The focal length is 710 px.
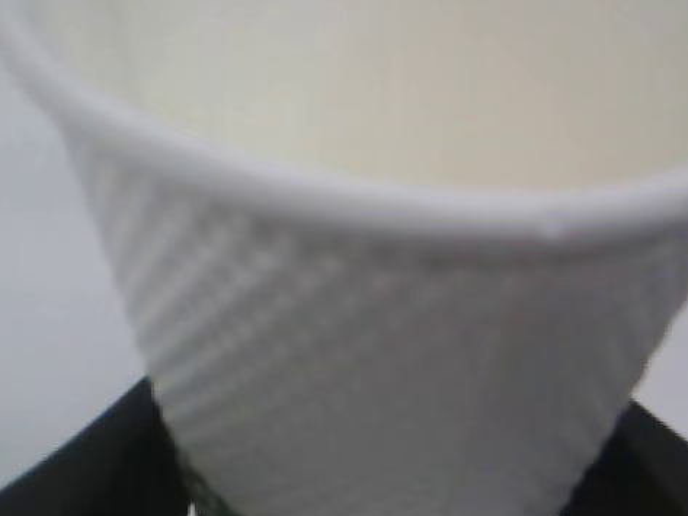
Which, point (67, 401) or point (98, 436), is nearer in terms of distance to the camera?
point (98, 436)

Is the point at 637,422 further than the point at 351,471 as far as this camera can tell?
Yes

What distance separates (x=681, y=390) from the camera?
1.062 feet

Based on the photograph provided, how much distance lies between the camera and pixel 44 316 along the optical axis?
1.230 ft

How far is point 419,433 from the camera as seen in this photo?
0.067m

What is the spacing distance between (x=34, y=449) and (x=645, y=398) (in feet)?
0.866

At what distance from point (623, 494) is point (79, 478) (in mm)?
66

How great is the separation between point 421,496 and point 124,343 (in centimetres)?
30.4

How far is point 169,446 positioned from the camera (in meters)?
0.106

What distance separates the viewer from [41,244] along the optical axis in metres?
0.426

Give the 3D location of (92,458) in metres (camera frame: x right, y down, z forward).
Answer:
(-0.031, 0.024, 0.090)

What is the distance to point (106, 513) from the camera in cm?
8.6

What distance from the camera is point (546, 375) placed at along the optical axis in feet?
0.211

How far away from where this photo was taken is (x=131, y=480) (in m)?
0.093

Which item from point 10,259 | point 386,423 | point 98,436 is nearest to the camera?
point 386,423

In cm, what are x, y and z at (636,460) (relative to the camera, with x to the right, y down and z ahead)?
(3.6, 2.5, 8.8)

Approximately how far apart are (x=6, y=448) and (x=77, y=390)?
37mm

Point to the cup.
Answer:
(405,343)
